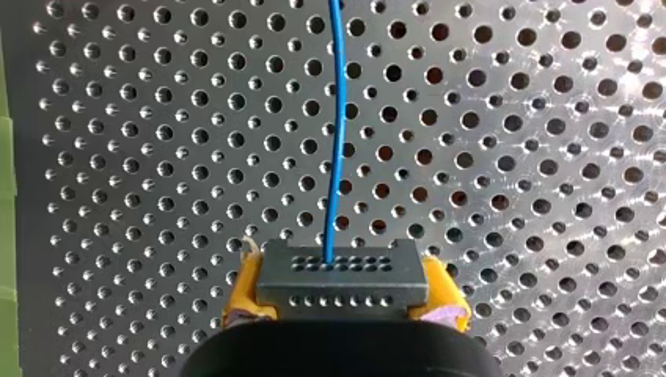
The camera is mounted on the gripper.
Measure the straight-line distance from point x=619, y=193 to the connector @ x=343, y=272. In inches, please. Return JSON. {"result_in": 7.2}
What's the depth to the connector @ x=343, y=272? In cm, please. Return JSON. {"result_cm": 11.5}
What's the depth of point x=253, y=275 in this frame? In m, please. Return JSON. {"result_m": 0.123}
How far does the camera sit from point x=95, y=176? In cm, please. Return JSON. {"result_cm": 27.1}
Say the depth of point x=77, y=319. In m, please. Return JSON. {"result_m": 0.298}
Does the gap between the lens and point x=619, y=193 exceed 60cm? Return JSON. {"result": false}
